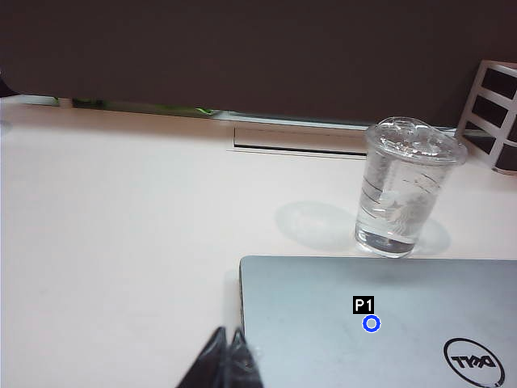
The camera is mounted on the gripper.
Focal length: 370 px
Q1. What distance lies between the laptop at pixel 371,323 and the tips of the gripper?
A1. about 8.3 inches

